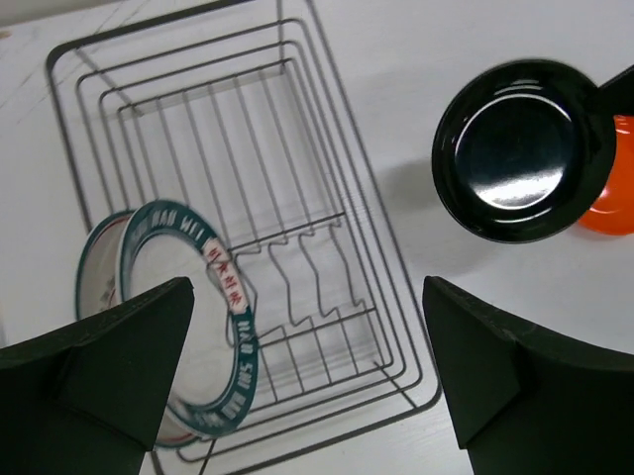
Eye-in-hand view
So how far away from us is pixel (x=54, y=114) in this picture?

In this image, the depth of pixel (x=54, y=114) is roughly 0.450 meters.

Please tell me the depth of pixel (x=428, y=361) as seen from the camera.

Relative to the camera, pixel (x=428, y=361) sits at a depth of 0.438 meters.

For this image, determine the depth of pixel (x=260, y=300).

The range from the camera to pixel (x=260, y=300) is 0.436 meters.

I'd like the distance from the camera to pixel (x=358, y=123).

Relative to the camera, pixel (x=358, y=123) sits at a depth of 0.462 meters.

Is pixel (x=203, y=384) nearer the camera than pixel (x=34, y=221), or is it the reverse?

Of pixel (x=203, y=384) and pixel (x=34, y=221), the one in front from the camera's view is pixel (x=203, y=384).

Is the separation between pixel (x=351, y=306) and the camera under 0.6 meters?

Yes

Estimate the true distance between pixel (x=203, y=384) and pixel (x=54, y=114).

The distance of pixel (x=203, y=384) from pixel (x=54, y=114) is about 0.367 meters.

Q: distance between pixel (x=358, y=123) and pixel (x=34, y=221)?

The straight-line distance between pixel (x=358, y=123) and pixel (x=34, y=221) is 0.391 meters.

